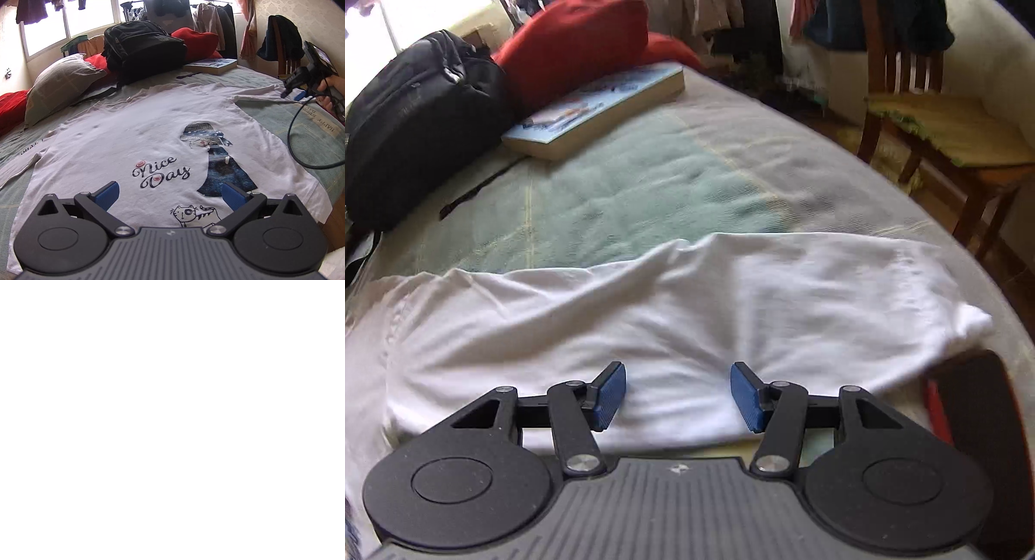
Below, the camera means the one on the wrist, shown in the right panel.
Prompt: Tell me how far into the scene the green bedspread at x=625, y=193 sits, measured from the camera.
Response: 26.2 cm

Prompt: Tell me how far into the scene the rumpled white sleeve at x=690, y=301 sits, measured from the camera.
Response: 18.0 cm

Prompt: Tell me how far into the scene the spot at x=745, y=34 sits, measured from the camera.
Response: 118.4 cm

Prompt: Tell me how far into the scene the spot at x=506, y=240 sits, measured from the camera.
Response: 25.8 cm

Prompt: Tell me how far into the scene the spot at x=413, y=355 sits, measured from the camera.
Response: 18.6 cm

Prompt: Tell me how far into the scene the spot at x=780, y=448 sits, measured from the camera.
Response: 6.1 cm

